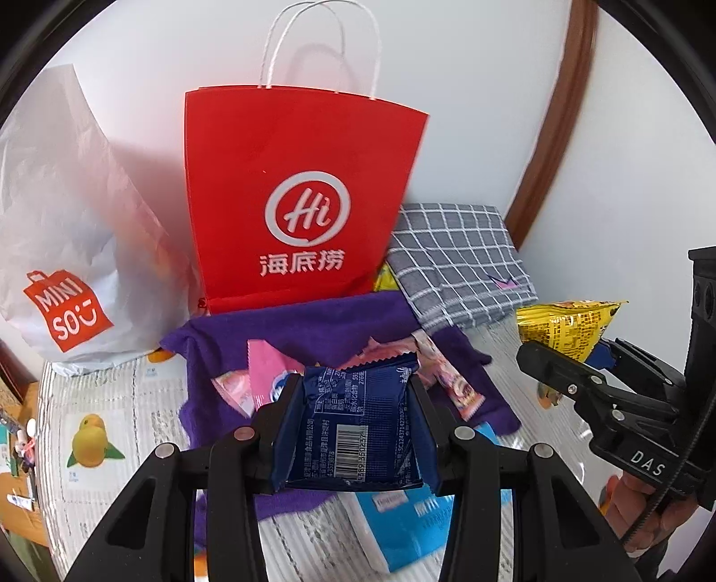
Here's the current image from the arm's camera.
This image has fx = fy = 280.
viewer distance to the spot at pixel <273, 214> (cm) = 23.9
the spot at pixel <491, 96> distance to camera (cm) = 34.3
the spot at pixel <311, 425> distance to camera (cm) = 10.2
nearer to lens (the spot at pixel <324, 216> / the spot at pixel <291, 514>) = spot at pixel <291, 514>
